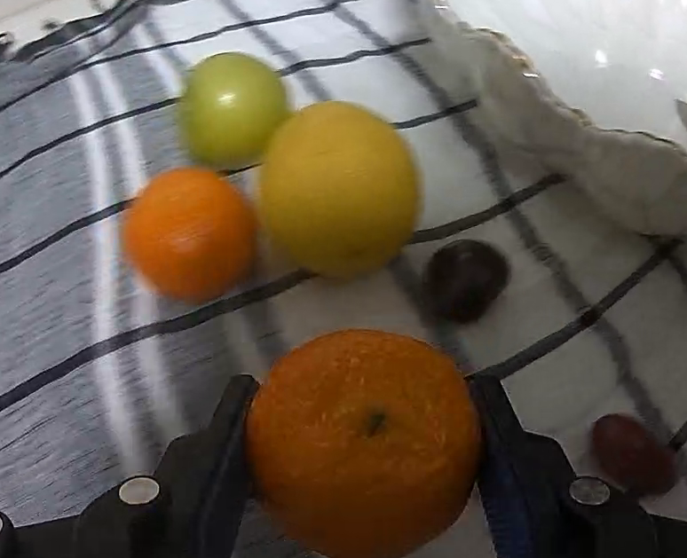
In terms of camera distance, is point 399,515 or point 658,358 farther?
point 658,358

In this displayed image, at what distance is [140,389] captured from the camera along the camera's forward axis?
168 millimetres

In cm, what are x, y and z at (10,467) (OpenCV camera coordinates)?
(-11.0, 6.3, 14.8)

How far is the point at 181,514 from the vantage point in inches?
2.92

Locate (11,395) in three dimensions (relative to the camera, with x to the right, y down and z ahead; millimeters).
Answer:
(-116, 42, 163)

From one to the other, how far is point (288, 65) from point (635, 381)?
221mm

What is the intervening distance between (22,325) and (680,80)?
1.189 feet

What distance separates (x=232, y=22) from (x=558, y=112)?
221 millimetres

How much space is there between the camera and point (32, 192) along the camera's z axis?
21.8 cm

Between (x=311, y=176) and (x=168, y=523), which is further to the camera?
(x=311, y=176)

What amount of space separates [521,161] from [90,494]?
0.213 metres

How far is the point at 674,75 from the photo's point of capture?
0.885 ft

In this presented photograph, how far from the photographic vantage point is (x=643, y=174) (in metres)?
0.143

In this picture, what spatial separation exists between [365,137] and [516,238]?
0.077 meters

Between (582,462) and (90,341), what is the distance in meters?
0.169

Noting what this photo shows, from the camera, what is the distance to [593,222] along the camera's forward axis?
20.9 cm

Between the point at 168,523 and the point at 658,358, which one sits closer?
the point at 168,523

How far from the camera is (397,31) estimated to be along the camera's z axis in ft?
0.953

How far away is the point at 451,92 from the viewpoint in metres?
0.258

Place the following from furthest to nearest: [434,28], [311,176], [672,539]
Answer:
[434,28] > [311,176] > [672,539]

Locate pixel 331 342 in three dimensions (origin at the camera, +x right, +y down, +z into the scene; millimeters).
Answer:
(-2, 12, 103)

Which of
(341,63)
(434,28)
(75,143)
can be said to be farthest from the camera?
(341,63)

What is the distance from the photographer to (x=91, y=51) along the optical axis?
10.96 inches
